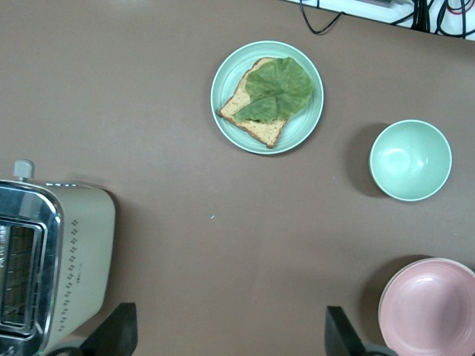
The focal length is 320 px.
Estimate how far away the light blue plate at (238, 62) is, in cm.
56.4
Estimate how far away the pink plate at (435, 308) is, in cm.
55.1
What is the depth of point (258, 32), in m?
0.581
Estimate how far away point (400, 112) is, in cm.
57.7
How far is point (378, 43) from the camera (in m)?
0.574
